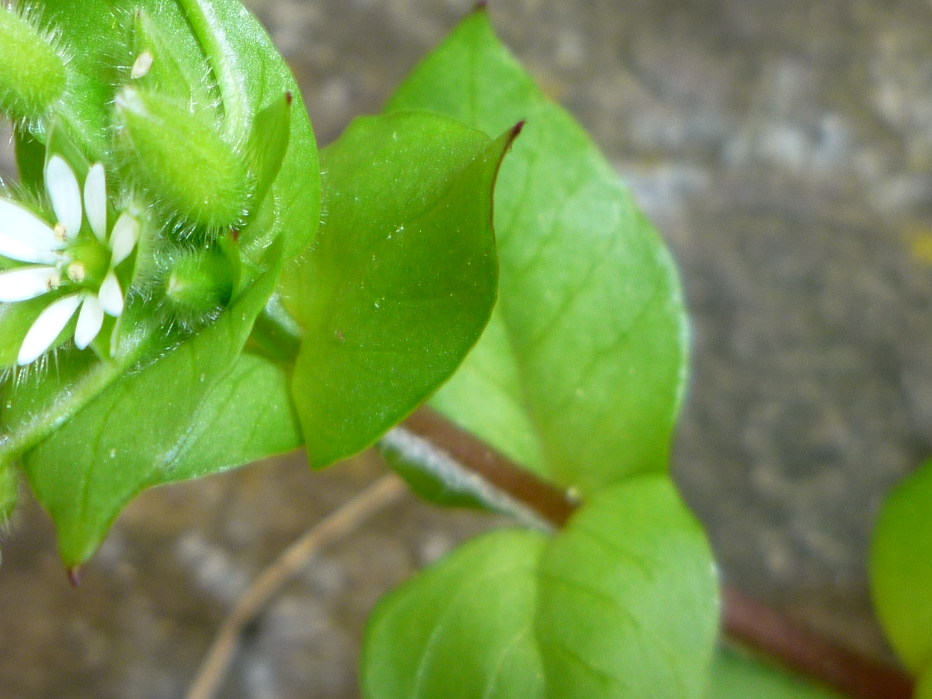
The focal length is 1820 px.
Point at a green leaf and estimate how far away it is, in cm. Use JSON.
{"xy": [559, 286], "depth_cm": 7.7}
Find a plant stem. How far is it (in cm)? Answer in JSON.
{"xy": [898, 689], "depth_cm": 7.8}
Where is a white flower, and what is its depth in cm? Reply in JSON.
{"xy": [58, 258], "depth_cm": 6.6}
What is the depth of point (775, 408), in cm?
9.3
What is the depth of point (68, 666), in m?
0.096
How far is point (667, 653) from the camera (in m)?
0.066
